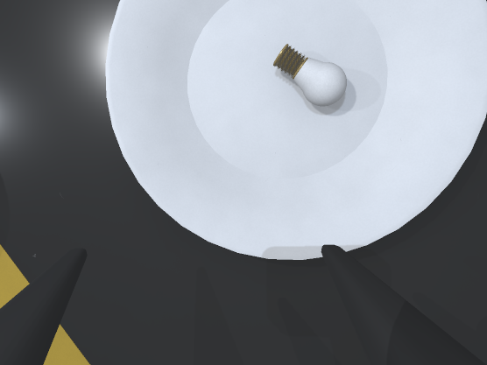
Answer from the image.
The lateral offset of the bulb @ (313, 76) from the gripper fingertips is 5.7 centimeters right.
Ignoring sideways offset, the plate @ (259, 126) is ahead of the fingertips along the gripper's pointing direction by 12.5 centimeters.
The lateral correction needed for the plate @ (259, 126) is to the right.
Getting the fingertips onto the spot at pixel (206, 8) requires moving 0.2 centimeters right, 6.2 centimeters up and 15.2 centimeters forward.
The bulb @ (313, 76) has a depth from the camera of 19.4 centimeters.
